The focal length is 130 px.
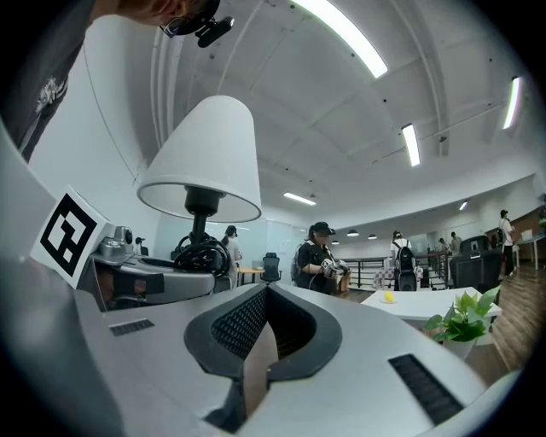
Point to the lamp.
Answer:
(210, 154)

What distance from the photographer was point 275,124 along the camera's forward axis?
94.34 inches

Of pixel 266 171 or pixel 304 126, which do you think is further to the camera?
pixel 266 171

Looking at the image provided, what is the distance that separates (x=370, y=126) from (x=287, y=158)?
85.95 inches

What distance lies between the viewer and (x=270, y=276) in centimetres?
352.3

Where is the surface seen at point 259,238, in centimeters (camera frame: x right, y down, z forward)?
(-38.6, 65.4, 415.2)

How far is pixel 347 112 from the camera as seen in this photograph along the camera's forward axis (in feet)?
6.116

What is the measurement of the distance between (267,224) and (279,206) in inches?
34.99

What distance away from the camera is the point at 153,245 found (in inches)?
100.07

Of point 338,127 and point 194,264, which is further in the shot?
point 338,127

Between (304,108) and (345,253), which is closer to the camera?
(304,108)

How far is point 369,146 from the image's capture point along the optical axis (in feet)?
8.189

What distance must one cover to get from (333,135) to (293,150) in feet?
3.416

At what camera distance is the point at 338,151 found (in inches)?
114.16

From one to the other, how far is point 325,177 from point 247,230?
3.113 metres

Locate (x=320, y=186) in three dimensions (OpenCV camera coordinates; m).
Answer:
(1.840, -1.210, 4.625)

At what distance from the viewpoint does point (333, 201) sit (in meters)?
4.704

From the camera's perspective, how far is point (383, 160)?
274.9 centimetres
